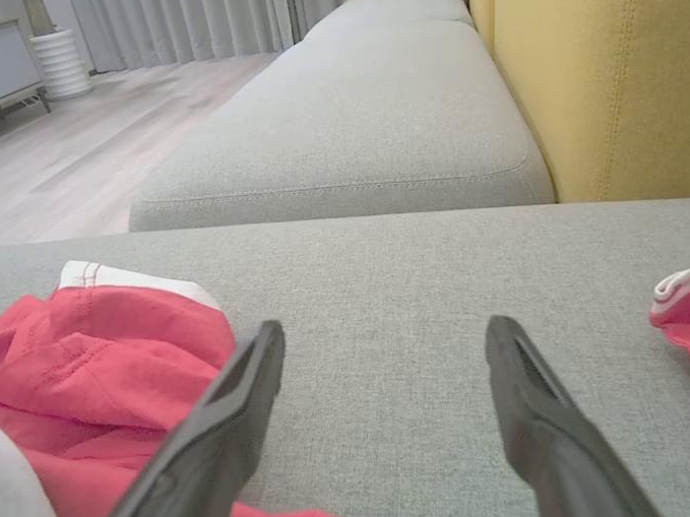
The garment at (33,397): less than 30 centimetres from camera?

yes

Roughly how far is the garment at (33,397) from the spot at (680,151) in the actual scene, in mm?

approx. 551 millimetres

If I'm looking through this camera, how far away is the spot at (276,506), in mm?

approx. 206 millimetres

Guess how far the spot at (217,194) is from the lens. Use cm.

approx. 65.1 centimetres

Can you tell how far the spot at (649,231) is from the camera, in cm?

approx. 35.0 centimetres

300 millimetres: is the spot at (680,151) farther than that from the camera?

yes

